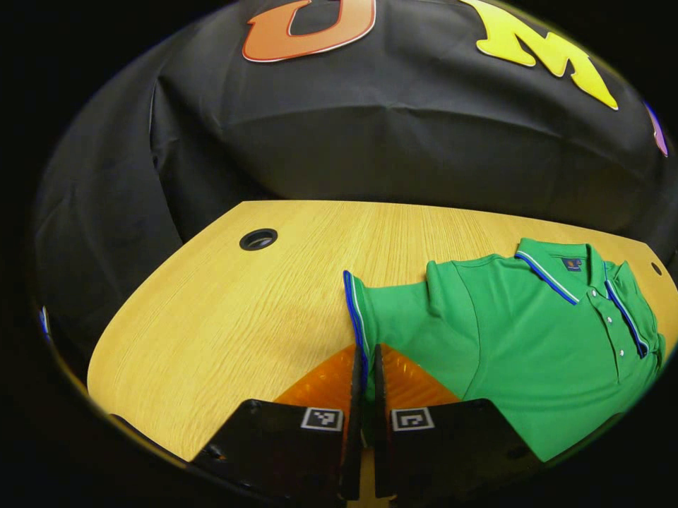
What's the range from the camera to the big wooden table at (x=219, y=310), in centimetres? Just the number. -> 18.3
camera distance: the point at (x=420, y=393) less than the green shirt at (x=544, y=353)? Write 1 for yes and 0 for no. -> 1
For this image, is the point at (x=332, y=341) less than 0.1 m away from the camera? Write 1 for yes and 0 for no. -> 0
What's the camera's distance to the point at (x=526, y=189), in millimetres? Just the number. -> 262
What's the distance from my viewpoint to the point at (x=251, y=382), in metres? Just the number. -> 0.124
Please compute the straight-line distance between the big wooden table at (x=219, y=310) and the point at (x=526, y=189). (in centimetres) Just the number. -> 46.1
